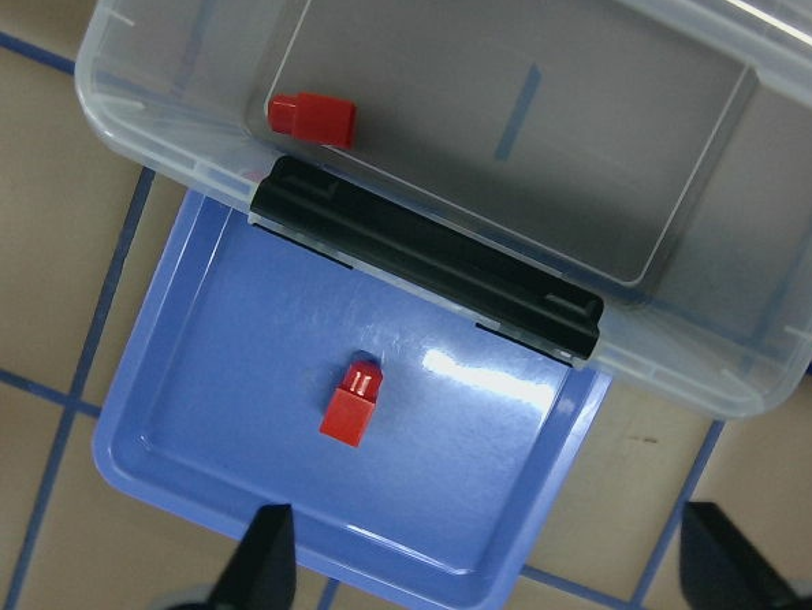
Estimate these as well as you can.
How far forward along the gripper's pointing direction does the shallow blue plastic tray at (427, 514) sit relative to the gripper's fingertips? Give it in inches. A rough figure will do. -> 13 inches
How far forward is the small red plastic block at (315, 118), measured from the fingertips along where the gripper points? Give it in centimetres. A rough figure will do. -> 28 centimetres
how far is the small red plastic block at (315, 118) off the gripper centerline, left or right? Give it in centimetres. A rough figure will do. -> left: 10 centimetres
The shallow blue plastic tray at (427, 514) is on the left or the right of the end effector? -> left
